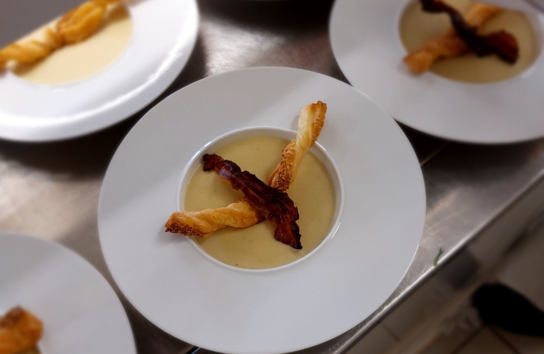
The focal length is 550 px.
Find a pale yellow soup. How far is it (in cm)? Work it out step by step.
Pixel: (262, 233)
Edges: (185, 209), (335, 199)
Size in pixels = √((335 − 185)² + (209 − 199)²) = 150 px
Real size ≈ 12.0 cm
Distance = focal length × real size / size in pixels = 550 × 12.0 / 150 = 44.0 cm
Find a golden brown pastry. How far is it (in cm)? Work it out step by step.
Pixel: (276, 181)
Edges: (187, 235), (325, 112)
Size in pixels = √((325 − 187)² + (235 − 112)²) = 185 px
Real size ≈ 14.2 cm
Distance = focal length × real size / size in pixels = 550 × 14.2 / 185 = 42.2 cm
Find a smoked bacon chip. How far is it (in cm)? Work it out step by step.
Pixel: (261, 198)
Edges: (206, 153), (301, 245)
Size in pixels = √((301 − 206)² + (245 − 153)²) = 132 px
Real size ≈ 10.0 cm
Distance = focal length × real size / size in pixels = 550 × 10.0 / 132 = 41.7 cm
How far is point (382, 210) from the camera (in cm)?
41.5
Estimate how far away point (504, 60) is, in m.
0.511
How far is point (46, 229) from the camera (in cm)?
47.5
